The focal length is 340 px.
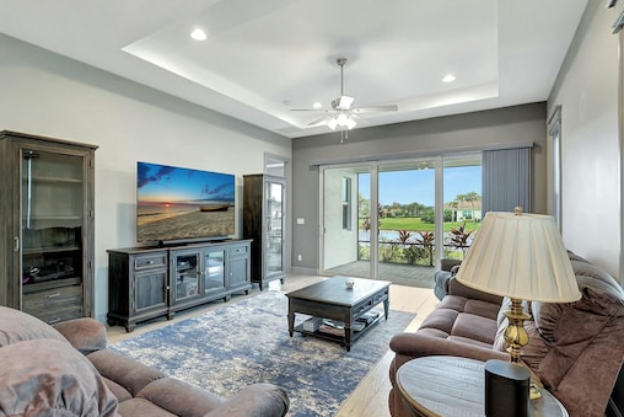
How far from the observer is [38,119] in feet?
10.5

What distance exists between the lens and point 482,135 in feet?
17.9

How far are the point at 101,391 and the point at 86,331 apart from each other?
1.37 metres

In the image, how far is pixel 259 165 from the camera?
6202 millimetres

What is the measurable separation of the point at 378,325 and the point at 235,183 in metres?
3.10

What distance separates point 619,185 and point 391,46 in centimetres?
246

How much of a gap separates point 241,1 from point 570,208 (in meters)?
3.51

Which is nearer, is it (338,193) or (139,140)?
(139,140)

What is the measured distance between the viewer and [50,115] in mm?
3296

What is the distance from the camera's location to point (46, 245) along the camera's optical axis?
2993 mm

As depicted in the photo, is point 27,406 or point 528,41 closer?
point 27,406

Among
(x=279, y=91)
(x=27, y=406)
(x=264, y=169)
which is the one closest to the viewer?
(x=27, y=406)

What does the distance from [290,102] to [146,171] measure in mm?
2548

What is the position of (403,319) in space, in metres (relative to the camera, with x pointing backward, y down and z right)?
(-4.05, 1.31, 1.06)

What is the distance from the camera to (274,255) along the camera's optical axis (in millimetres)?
5755

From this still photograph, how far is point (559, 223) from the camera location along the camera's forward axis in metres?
3.97

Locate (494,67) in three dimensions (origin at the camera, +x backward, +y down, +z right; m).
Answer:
(-4.34, -1.72, 2.20)

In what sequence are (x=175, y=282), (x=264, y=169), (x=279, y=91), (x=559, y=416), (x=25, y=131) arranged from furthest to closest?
(x=264, y=169) → (x=279, y=91) → (x=175, y=282) → (x=25, y=131) → (x=559, y=416)

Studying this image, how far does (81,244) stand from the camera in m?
3.16

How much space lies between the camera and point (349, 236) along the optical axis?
669 centimetres

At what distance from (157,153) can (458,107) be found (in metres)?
4.38

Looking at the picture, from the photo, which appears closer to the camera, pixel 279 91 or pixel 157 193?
pixel 157 193

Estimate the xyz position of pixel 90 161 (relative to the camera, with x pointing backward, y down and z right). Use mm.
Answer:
(-3196, -454, -2175)
